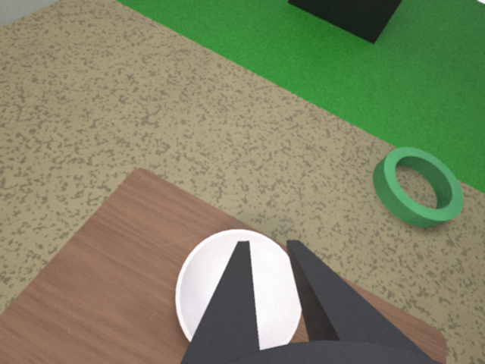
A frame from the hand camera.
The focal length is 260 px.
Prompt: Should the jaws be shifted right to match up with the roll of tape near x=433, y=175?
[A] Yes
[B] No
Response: [A] Yes

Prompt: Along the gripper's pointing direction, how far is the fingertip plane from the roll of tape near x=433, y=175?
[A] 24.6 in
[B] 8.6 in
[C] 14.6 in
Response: [B] 8.6 in

